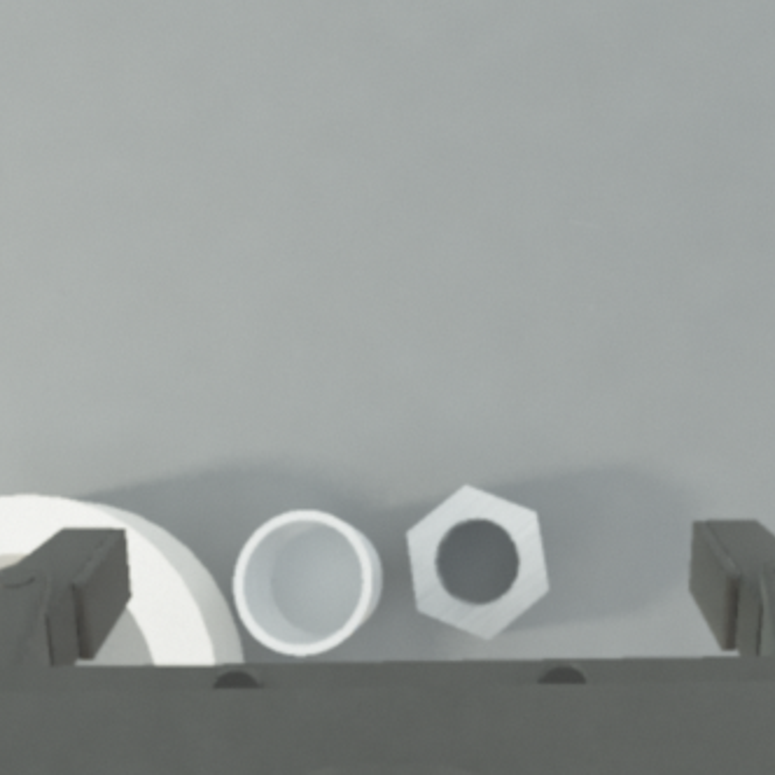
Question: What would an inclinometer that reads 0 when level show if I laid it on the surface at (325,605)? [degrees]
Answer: 0

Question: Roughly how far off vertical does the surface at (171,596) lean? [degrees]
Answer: 89

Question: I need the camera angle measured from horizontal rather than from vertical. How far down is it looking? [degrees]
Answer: 77

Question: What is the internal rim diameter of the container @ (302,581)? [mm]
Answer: 28

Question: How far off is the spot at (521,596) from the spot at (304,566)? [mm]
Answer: 57

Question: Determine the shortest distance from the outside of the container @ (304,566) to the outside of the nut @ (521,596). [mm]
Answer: 9

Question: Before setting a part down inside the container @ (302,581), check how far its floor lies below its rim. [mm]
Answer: 23

